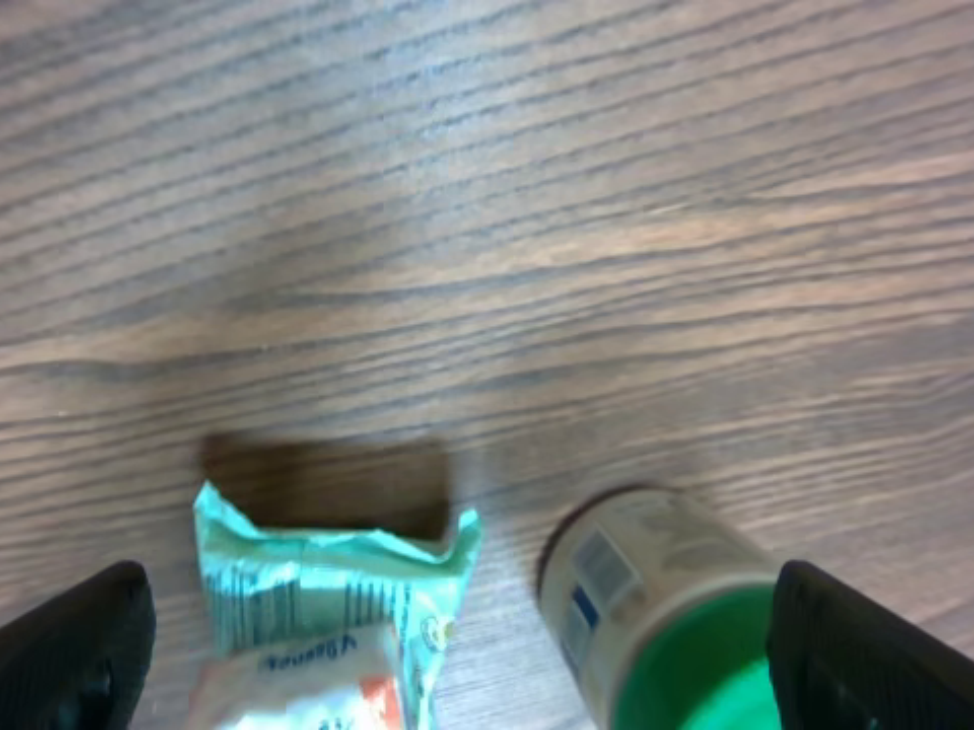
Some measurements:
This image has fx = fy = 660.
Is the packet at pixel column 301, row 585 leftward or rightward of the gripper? Left
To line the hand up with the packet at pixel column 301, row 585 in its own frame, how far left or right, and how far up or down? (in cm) Left by 3.8cm, down by 5.5cm
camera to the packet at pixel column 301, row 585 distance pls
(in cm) Roughly 17.2cm
